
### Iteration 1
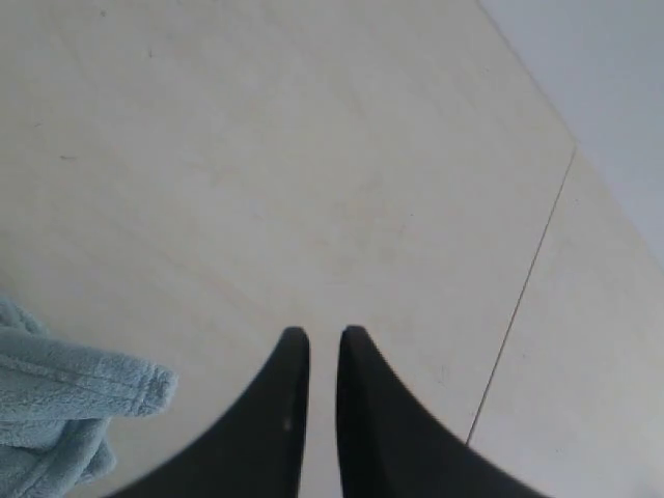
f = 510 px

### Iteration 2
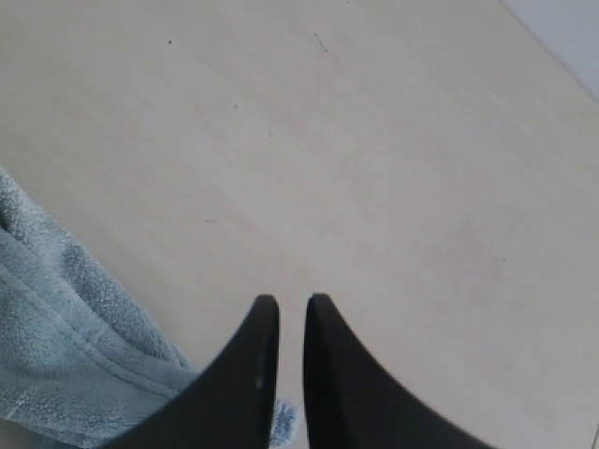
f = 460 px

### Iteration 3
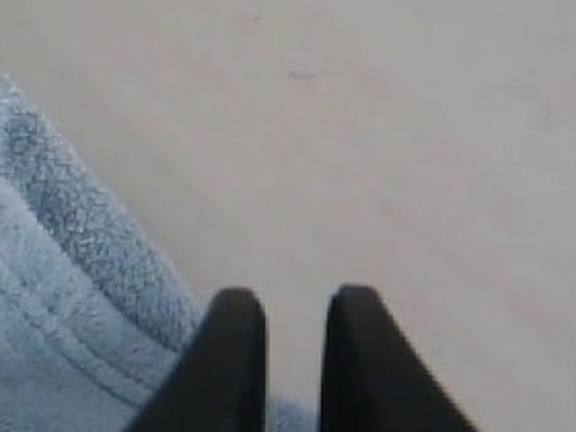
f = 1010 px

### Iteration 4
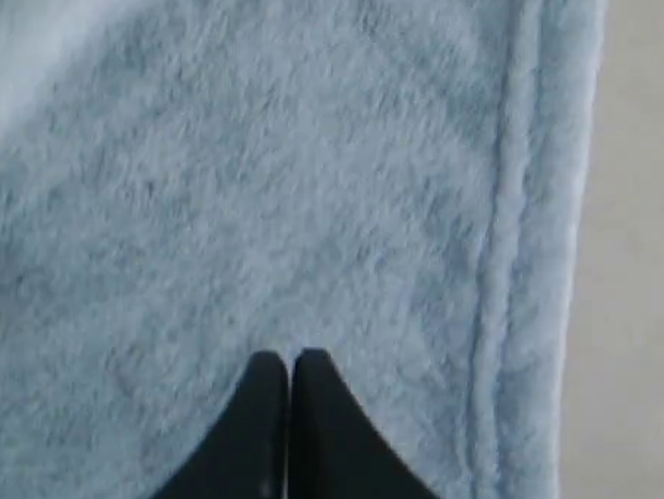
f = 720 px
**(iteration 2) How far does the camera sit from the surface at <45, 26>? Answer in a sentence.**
Its depth is about 36 cm.

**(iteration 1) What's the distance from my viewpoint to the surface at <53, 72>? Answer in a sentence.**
I'd say 34 cm.

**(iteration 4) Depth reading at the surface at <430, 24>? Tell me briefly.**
15 cm, roughly.

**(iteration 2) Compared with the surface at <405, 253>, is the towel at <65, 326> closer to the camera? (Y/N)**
Y

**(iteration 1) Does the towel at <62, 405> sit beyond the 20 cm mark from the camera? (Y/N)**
Y

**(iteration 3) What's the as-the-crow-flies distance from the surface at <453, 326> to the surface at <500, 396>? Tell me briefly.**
~3 cm

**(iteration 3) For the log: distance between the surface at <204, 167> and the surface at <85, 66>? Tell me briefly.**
Estimated: 5 cm.

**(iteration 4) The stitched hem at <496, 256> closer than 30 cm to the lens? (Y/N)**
Y

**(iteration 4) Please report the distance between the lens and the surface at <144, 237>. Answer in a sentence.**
The depth is 14 cm.

